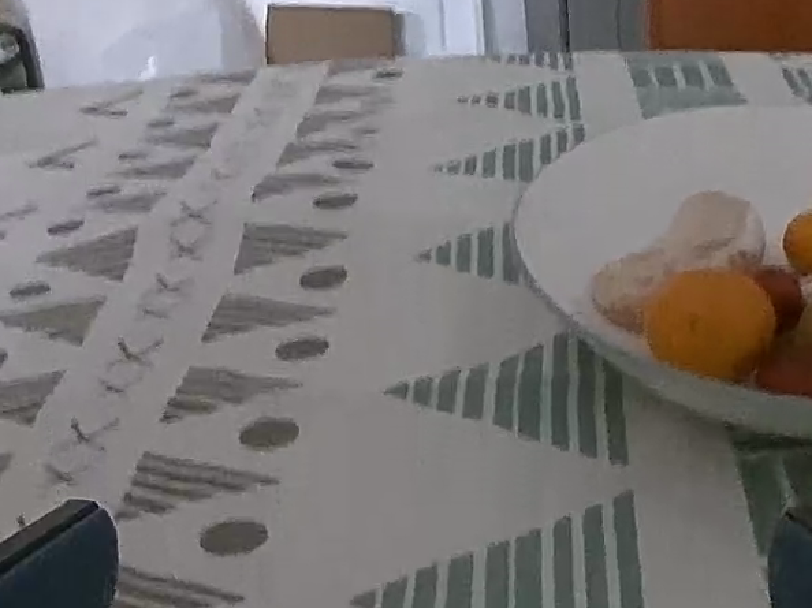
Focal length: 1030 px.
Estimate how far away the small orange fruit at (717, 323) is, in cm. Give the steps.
Physical size ≈ 3.7 cm
Edges: (650, 302), (772, 340)
Size in pixels = sqrt((772 - 650)^2 + (340 - 302)^2) = 128 px
Distance from the camera = focal length * physical size / size in pixels = 1030 * 3.7 / 128 = 29.8 cm
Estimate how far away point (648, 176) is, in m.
0.381
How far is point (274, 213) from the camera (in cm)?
42.1
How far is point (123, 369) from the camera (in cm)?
34.1
